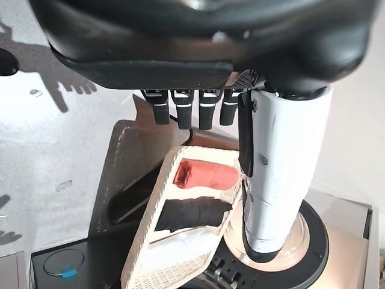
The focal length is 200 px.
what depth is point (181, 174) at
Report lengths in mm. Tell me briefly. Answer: The photo places point (181, 174) at a depth of 435 mm.
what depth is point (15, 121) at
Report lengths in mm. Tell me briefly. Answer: The photo places point (15, 121) at a depth of 477 mm.
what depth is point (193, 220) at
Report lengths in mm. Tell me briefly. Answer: The photo places point (193, 220) at a depth of 499 mm.
